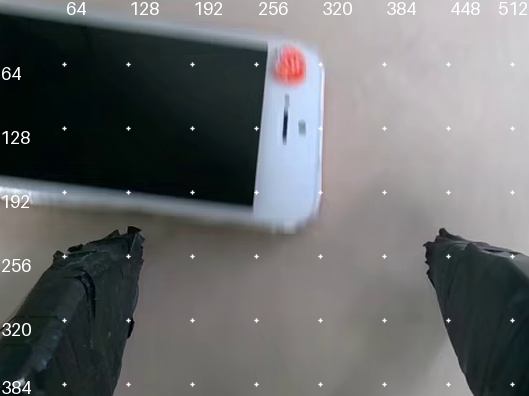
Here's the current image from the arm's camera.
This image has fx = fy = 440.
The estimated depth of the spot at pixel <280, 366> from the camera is 4.1 inches.
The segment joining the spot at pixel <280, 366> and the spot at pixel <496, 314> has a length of 2.0 inches.
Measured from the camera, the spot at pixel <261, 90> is 5.1 inches away.
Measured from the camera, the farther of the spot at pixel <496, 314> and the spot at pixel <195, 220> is the spot at pixel <195, 220>.
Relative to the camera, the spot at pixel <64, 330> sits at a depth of 2.3 inches.
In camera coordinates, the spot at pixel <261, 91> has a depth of 5.1 inches.
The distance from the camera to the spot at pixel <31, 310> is 2.4 inches.
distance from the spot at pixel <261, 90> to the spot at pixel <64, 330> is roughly 3.5 inches
